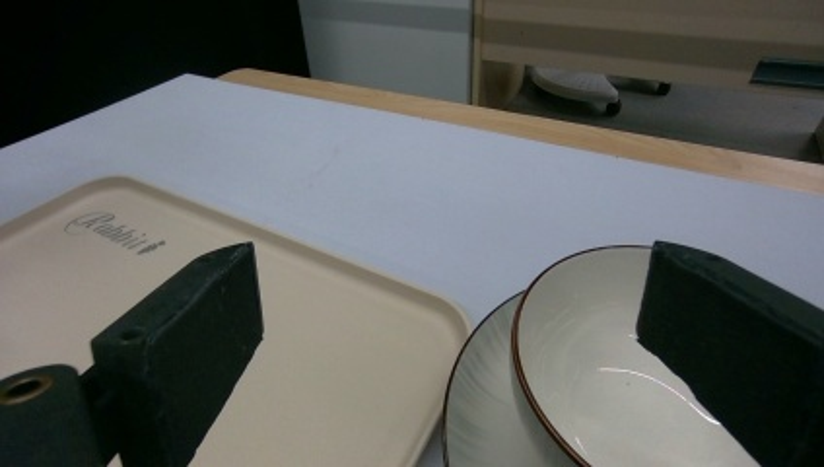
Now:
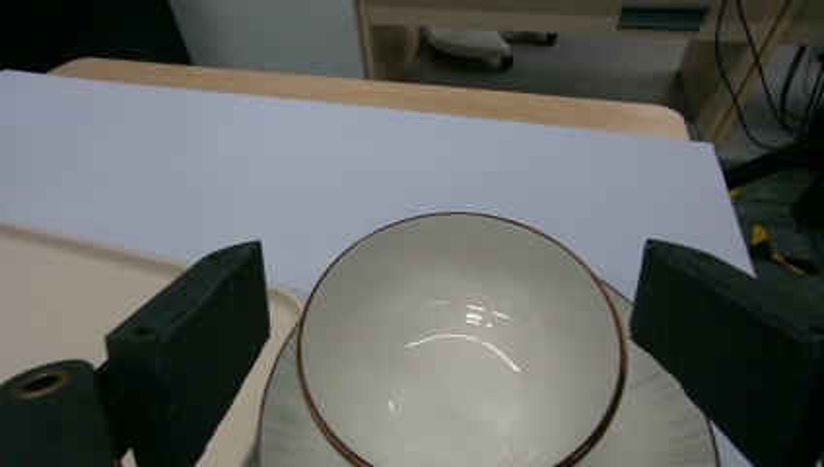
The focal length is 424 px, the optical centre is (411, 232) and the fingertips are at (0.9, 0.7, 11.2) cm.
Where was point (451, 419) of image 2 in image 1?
[632, 458]
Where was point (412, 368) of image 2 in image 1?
[587, 397]
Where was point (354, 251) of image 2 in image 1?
[559, 268]
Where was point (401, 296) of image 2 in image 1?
[583, 321]
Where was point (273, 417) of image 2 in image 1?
[454, 420]
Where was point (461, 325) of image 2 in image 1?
[637, 363]
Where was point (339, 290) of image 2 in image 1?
[540, 303]
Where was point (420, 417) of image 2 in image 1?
[598, 449]
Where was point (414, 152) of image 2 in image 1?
[562, 184]
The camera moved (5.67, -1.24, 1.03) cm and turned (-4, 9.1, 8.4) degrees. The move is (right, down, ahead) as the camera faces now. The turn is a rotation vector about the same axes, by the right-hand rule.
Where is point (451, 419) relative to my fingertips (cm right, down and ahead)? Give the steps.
Same point in image 1: (632, 458)
Lens distortion: small
Corrected for the turn = (632, 458) rotated by (4, -9.1, -8.4) degrees = (572, 381)
Disparity in x = 572 - 451 = 121 px
Pixels from centre = 572 - 411 = 161 px
Depth = (focal length * move right - pixels from centre * move ahead) / disparity = (424 * 5.67 - 161 * 1.03) / 121 = (2404.08 - 165.83) / 121 = 2238.25 / 121 = 18.5 cm
Right of the camera = (x - centre x) * depth / focal length = (451 - 411) * 18.5 / 424 = 1.7 cm
Down from the camera = (y - centre y) * depth / focal length = (419 - 232) * 18.5 / 424 = 8.2 cm
From the fingertips = (right, down, depth) - fingertips = (1.7, 8.2, 18.5) - (0.9, 0.7, 11.2) = (0.8, 7.5, 7.3) cm
Would the fingertips close on that exact spot? no
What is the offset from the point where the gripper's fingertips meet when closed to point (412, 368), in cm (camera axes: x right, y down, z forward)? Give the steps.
Same point in image 1: (587, 397)
Lens distortion: small
Corrected for the turn = (587, 397) rotated by (4, -9.1, -8.4) degrees = (528, 336)
Disparity in x = 528 - 412 = 116 px
Pixels from centre = 528 - 411 = 117 px
Depth = (focal length * move right - pixels from centre * move ahead) / disparity = (424 * 5.67 - 117 * 1.03) / 116 = (2404.08 - 120.51) / 116 = 2283.57 / 116 = 19.7 cm
Right of the camera = (x - centre x) * depth / focal length = (412 - 411) * 19.7 / 424 = 0.0 cm
Down from the camera = (y - centre y) * depth / focal length = (368 - 232) * 19.7 / 424 = 6.3 cm
From the fingertips = (right, down, depth) - fingertips = (0.0, 6.3, 19.7) - (0.9, 0.7, 11.2) = (-0.9, 5.6, 8.5) cm
Would the fingertips close on that exact spot? no
